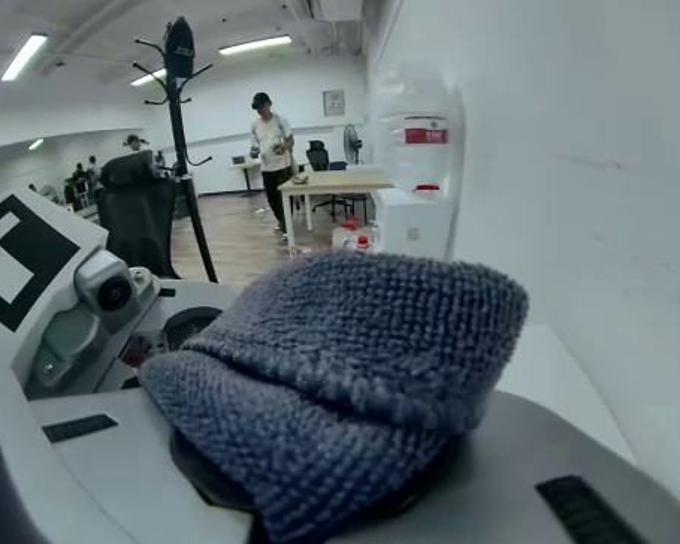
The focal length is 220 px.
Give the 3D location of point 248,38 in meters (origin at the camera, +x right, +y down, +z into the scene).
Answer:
(-1.611, -4.089, 2.563)

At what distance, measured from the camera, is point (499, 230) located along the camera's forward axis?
1.930 ft

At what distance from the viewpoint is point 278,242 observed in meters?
2.984

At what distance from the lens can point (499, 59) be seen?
39.5 centimetres

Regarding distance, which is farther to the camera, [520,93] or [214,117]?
[214,117]

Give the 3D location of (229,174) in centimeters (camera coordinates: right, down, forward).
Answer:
(-272.2, -234.9, 484.2)

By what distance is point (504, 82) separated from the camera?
1.367ft

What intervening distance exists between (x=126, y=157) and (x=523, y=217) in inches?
63.42

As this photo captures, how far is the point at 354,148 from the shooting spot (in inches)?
148.04

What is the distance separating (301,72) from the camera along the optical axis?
354.3cm

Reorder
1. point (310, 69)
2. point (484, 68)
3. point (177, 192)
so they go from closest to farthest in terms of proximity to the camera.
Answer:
point (484, 68)
point (177, 192)
point (310, 69)

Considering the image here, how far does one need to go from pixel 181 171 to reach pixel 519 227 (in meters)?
1.355

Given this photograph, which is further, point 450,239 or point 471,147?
point 450,239

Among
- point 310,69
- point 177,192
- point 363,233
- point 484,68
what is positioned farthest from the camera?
point 310,69

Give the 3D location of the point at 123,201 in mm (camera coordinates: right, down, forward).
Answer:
(-1002, -294, 758)

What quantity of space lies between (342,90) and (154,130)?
15.668 feet

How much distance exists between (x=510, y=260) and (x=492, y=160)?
31.0 centimetres

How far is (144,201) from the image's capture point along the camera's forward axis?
2.568ft

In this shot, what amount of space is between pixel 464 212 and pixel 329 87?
4.705 meters

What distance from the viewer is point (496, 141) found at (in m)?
0.526

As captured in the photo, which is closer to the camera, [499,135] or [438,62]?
[499,135]

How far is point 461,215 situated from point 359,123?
448.8 cm

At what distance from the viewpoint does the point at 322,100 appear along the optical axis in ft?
12.840
